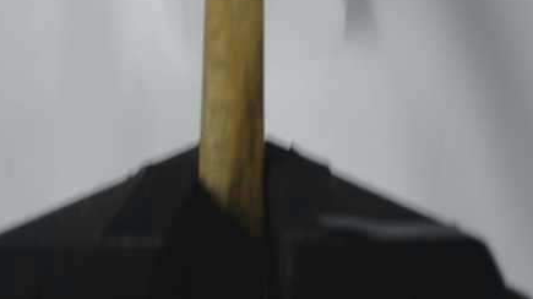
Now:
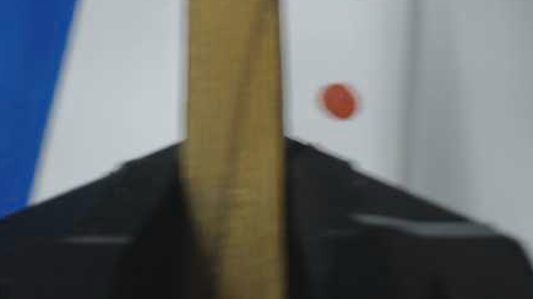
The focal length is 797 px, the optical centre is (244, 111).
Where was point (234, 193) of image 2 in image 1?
moved
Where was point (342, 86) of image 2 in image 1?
out of view
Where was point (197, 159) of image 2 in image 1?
moved
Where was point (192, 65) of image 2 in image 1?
moved
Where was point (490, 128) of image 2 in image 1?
out of view
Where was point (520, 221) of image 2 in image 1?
out of view
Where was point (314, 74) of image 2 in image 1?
out of view
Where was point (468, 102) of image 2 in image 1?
out of view
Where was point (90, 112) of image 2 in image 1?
out of view
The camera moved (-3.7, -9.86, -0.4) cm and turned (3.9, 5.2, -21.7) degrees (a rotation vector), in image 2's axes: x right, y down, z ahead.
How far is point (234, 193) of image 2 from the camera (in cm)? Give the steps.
Match in image 1: it moved, so can't triangulate
Estimated depth ≈ 12.4 cm
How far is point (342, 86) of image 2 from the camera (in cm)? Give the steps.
Match in image 1: out of view, so can't triangulate
Estimated depth ≈ 34.3 cm
